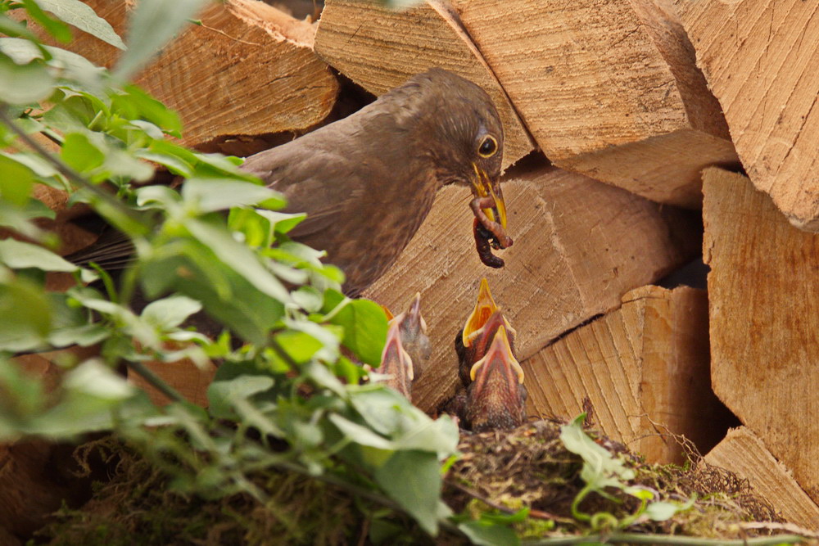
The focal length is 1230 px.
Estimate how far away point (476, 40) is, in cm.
46.3
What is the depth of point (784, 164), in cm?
40.8
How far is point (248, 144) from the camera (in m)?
0.50
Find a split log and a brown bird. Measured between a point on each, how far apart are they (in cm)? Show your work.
Split log: at (540, 263), depth: about 47.3 cm
Brown bird: at (384, 176), depth: about 43.5 cm
Offset in the image plane: about 6.6 cm
Depth offset = 47.3 - 43.5 = 3.8 cm
Distance = sqrt(offset in the image plane^2 + depth offset^2) = sqrt(6.6^2 + 3.8^2) = 7.6 cm
